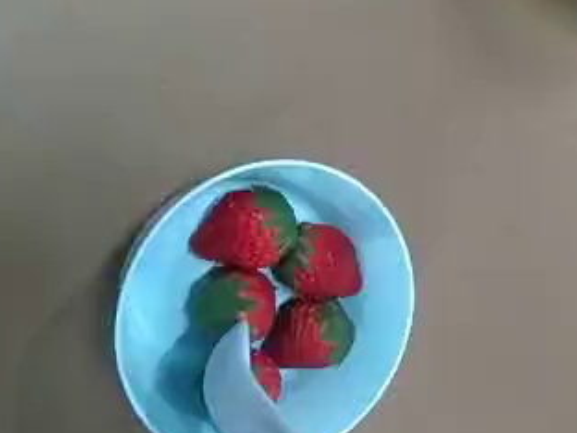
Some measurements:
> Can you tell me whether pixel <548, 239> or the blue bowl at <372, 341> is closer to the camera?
The blue bowl at <372, 341>.
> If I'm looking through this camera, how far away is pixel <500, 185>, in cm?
36.1 centimetres.
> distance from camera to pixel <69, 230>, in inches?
10.8 inches.
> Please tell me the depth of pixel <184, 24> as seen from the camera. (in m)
0.284 metres.
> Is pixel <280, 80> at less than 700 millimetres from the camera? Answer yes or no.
Yes.
